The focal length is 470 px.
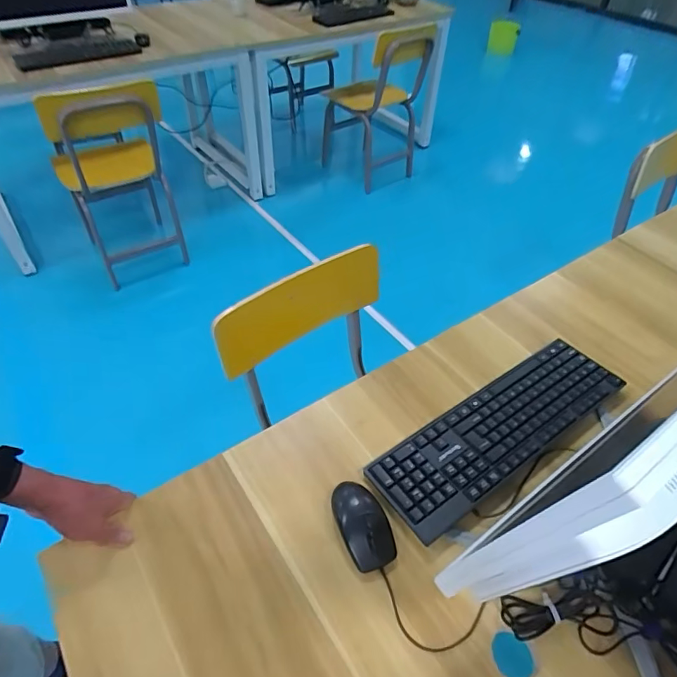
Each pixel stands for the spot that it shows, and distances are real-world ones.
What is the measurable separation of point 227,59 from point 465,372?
209.0cm

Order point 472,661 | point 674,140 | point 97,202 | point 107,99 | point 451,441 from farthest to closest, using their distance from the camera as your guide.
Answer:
1. point 97,202
2. point 107,99
3. point 674,140
4. point 451,441
5. point 472,661

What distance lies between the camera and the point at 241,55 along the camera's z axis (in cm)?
211.0

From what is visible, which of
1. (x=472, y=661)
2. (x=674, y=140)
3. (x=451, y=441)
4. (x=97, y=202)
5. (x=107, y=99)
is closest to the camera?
(x=472, y=661)

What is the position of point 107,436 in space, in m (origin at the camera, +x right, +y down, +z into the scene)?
(-1.061, 0.449, 2.162)

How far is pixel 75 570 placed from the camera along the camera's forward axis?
0.553 metres

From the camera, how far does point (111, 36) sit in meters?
2.096

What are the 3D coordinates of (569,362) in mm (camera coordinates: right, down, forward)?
(381, 40, 779)

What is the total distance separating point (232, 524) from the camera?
59.4 cm

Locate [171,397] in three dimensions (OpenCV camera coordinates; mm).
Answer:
(-735, 257, 2070)

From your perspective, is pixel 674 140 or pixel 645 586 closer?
pixel 645 586

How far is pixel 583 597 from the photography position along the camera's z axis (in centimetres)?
52.5

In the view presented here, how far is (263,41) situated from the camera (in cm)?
208.0

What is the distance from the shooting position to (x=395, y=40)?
83.74 inches

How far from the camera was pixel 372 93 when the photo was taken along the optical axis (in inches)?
92.90

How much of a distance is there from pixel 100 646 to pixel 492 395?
590 millimetres

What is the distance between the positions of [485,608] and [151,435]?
1.812 metres

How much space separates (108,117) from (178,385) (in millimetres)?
1070

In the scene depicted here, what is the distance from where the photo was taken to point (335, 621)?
529 millimetres

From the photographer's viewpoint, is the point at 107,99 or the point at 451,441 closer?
the point at 451,441

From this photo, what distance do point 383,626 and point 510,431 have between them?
12.47 inches

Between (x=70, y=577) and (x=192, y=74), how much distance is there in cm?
237.3
